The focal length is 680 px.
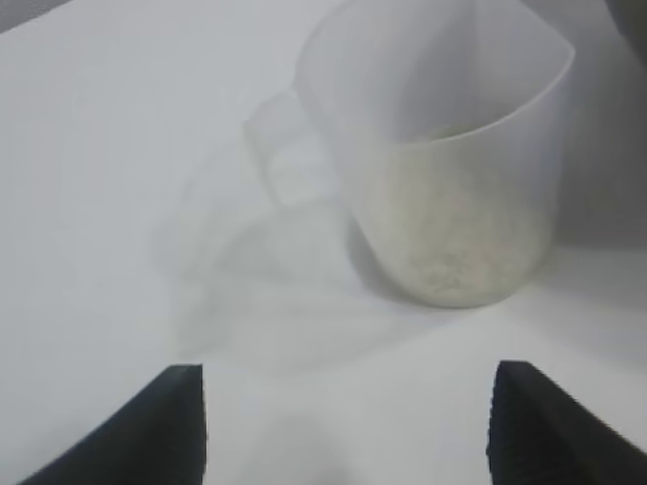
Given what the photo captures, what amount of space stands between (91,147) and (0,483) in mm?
162

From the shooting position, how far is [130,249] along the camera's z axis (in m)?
0.266

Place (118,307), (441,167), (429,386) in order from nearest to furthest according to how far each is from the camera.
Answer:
(441,167) → (429,386) → (118,307)

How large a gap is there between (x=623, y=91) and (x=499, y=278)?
3.99 inches

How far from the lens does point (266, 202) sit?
0.852 feet

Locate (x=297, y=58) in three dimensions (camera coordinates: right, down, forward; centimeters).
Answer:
(-1.2, -8.5, 31.9)

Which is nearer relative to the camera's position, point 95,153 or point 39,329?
point 39,329

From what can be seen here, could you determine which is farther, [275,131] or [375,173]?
[275,131]

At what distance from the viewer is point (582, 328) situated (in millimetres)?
182

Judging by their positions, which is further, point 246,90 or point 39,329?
point 246,90

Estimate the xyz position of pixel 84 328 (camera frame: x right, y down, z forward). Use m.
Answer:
(-0.084, 0.030, 0.245)

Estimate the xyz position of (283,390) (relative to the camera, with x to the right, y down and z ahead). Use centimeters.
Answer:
(-1.2, 4.3, 20.0)

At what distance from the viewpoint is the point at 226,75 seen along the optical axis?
327mm

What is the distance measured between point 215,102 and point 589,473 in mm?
265

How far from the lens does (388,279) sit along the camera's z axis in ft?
0.702

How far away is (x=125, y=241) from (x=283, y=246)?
0.070m

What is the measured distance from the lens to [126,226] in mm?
276

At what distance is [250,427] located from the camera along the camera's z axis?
0.195 metres

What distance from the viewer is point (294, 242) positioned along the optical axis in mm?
241

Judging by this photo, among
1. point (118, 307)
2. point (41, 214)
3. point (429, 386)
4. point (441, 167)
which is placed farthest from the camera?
point (41, 214)

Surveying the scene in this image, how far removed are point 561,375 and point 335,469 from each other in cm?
6.4

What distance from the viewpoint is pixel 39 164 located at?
0.327 m

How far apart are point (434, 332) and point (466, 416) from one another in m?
0.028
